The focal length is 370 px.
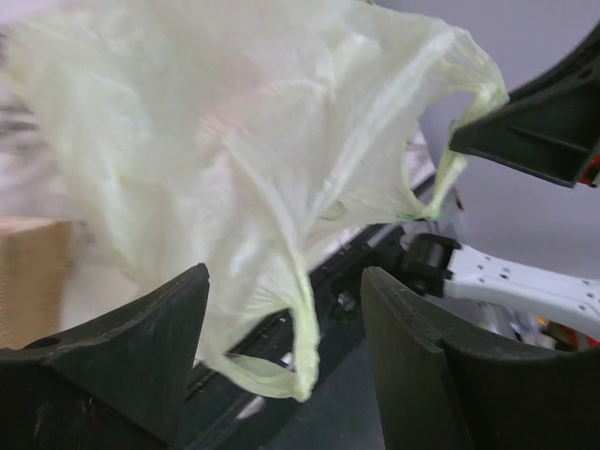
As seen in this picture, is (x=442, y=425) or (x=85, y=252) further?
(x=85, y=252)

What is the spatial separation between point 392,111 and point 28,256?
0.924ft

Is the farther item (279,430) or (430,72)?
(279,430)

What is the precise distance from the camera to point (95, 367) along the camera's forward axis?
6.9 cm

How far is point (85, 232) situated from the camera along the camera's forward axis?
14.61 inches

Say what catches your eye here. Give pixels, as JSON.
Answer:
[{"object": "loop handle", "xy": [282, 367]}]

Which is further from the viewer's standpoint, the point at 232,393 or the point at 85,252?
the point at 232,393

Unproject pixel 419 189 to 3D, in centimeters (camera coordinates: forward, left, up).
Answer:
(72.7, -23.2, 7.9)

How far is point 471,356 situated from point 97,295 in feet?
1.306

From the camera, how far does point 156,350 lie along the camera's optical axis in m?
0.096

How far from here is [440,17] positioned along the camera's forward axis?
25.47 inches

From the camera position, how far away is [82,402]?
6.5 centimetres

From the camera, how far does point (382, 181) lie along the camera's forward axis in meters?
0.300

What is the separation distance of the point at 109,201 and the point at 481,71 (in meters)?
0.300

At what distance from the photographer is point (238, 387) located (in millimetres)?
463

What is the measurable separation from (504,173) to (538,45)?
0.228 m

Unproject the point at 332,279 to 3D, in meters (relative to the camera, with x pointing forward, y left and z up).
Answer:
(0.568, -0.046, -0.078)

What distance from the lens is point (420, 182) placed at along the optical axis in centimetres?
73.1
